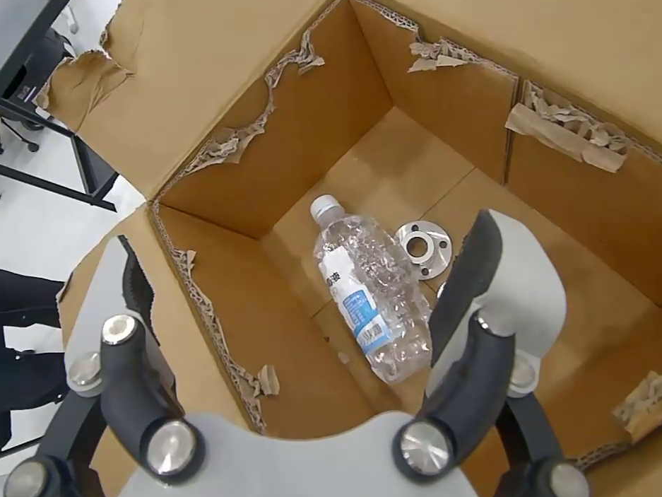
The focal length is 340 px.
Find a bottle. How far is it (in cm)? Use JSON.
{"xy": [367, 271], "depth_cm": 30.1}
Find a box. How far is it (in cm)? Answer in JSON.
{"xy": [552, 53], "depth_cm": 15.8}
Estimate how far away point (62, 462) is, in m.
0.07
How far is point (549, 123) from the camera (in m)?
0.18
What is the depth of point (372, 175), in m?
0.37
